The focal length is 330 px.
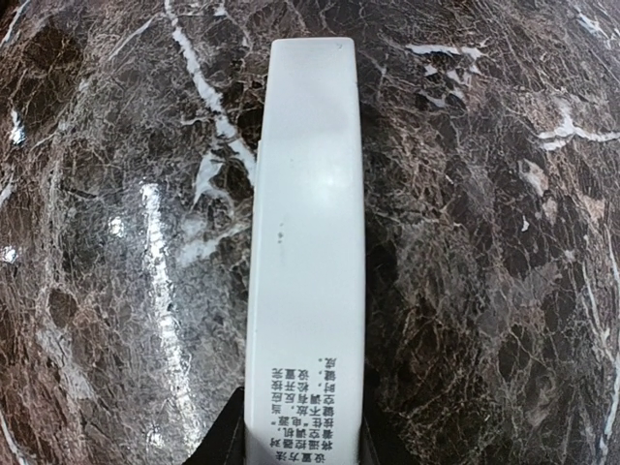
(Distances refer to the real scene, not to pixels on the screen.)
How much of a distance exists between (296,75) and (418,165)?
54mm

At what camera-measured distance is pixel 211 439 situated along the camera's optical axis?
0.064 meters

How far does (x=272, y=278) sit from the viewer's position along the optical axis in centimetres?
8.0

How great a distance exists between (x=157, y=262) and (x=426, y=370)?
0.329ft

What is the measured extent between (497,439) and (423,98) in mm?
135

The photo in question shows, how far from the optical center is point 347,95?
93 mm

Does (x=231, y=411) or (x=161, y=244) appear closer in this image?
(x=231, y=411)

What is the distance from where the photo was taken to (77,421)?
0.098m

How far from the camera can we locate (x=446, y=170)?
11.4 centimetres

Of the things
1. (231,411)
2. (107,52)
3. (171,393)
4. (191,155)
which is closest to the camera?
(231,411)

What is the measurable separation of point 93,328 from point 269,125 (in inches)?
3.90

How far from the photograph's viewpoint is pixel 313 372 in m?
0.073

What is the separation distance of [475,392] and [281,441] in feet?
0.227

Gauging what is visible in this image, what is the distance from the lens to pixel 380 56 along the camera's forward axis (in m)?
0.129

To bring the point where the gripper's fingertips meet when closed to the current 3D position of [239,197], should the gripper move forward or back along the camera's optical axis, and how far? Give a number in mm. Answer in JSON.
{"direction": "forward", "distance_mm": 22}

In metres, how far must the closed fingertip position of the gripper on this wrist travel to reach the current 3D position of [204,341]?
0.038

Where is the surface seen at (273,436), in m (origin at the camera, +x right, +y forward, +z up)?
(-0.006, 0.069, -0.048)

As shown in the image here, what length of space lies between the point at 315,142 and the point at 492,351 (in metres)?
0.091

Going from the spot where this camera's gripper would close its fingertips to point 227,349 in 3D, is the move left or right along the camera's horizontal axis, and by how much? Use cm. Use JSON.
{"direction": "left", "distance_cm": 2.5}

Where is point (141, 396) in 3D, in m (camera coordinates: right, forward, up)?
(-0.057, 0.100, -0.059)

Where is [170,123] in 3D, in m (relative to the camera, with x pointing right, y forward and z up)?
(-0.055, 0.126, 0.046)

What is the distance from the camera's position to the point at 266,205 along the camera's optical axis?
0.280 feet

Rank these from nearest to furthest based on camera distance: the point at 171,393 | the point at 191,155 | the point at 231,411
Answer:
the point at 231,411
the point at 171,393
the point at 191,155

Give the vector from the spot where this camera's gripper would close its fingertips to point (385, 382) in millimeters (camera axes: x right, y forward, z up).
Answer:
(27, 4, 4)

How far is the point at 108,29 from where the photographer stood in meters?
0.149

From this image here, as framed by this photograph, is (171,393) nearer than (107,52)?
Yes
